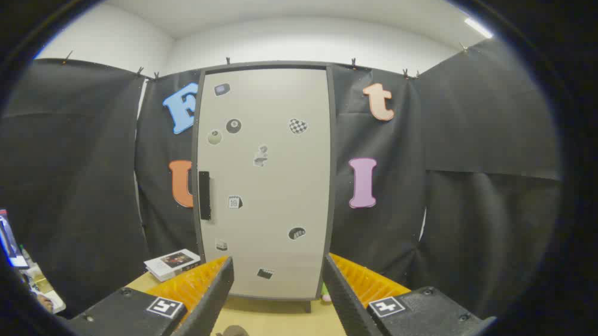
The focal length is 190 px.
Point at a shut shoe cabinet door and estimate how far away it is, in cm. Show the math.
Location: (267, 180)
Edges: (194, 177), (335, 183)
Size in the image = sqrt((335 - 194)**2 + (183 - 177)**2) = 141 px
Real size ~ 33.3 cm
Depth = focal length * real size / size in the image = 190 * 33.3 / 141 = 44.9 cm
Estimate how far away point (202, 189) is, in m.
0.446
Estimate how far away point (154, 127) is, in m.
1.011
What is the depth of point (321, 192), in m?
0.427
